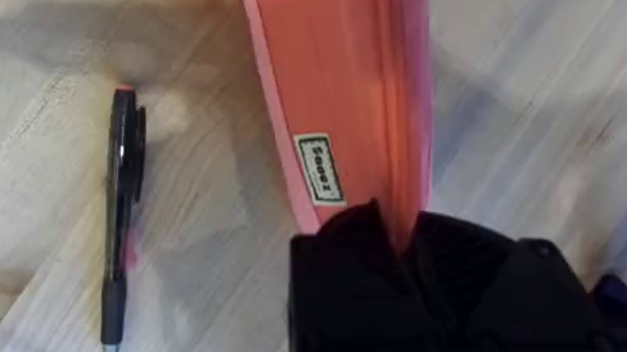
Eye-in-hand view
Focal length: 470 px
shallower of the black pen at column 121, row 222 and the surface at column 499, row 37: black pen at column 121, row 222
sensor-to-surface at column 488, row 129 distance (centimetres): 30.2
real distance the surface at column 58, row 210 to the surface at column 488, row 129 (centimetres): 25.2
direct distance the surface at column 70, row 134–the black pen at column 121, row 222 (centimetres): 4.9
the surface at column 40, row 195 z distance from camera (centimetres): 21.7
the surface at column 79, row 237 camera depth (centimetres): 22.5
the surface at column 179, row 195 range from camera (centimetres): 24.0
